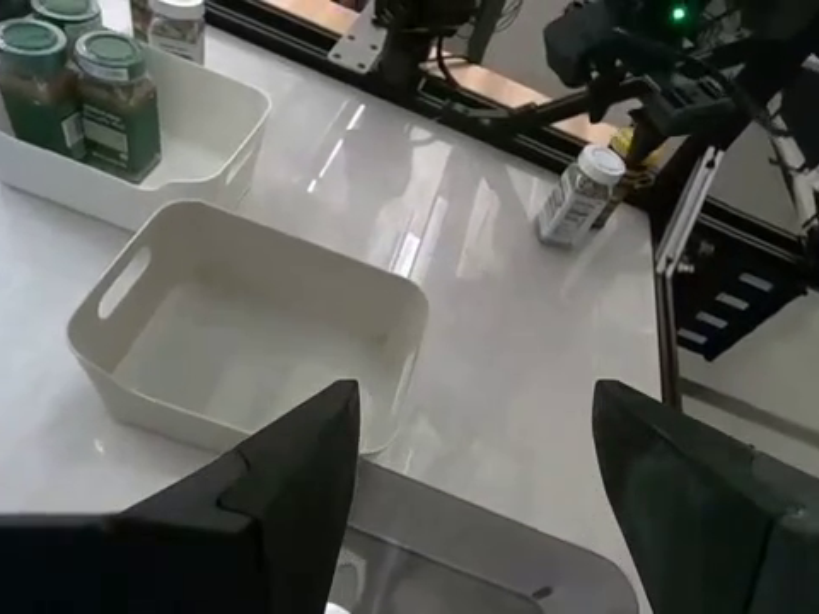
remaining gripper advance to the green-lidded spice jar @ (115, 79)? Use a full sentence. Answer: In the pointing direction, the distance still to close between the jaws and the green-lidded spice jar @ (115, 79) is 325 mm.
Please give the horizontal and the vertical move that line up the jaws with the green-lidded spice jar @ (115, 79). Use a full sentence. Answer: Before approaching the green-lidded spice jar @ (115, 79), the arm must first move 237 mm left and 78 mm up.
